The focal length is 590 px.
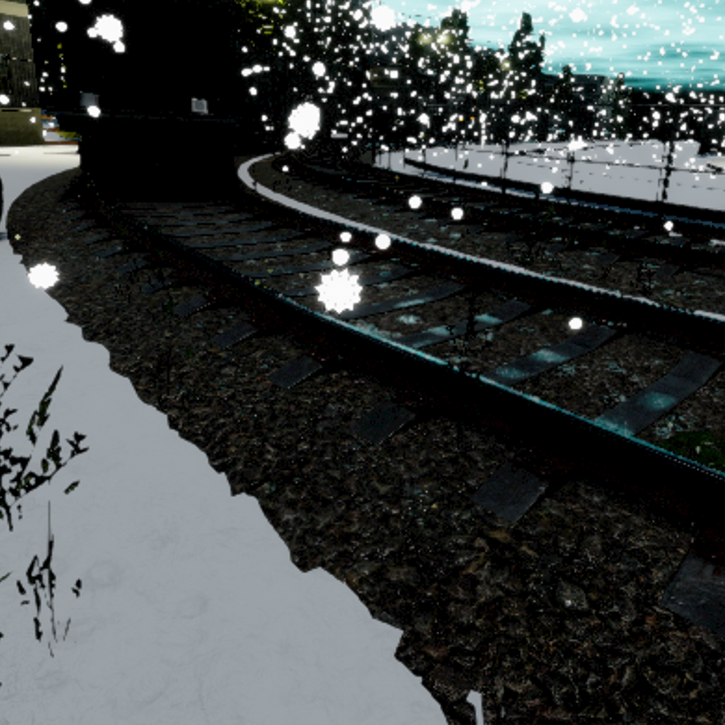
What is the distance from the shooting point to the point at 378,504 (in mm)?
2553

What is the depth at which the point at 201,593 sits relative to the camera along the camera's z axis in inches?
86.5

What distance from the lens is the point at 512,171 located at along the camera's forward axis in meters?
19.8

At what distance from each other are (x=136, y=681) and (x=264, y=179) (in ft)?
49.1

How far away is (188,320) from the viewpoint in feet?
15.0

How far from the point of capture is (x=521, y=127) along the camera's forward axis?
195 ft

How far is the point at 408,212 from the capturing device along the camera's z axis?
10083mm

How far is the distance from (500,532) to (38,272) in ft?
11.0

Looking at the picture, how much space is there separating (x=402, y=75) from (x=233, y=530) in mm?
39040

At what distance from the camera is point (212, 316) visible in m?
4.59

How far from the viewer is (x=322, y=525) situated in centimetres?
249

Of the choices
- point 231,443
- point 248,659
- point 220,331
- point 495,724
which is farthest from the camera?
point 220,331

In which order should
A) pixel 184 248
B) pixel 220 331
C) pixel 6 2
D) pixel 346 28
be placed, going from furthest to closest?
pixel 346 28, pixel 6 2, pixel 184 248, pixel 220 331

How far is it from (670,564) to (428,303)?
3.26m

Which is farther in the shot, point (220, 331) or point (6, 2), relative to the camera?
point (6, 2)

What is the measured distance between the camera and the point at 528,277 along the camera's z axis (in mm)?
4994

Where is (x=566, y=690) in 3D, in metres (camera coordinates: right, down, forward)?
(0.59, 0.93, 1.78)

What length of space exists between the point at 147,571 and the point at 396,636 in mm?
942

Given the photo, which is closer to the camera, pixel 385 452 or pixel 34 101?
pixel 385 452

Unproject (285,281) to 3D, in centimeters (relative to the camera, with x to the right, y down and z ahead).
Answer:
(-71, -79, 567)

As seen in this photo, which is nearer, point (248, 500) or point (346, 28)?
point (248, 500)

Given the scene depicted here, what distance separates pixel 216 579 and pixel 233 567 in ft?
0.24

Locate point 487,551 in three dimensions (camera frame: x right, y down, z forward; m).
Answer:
(0.47, 0.69, 2.26)
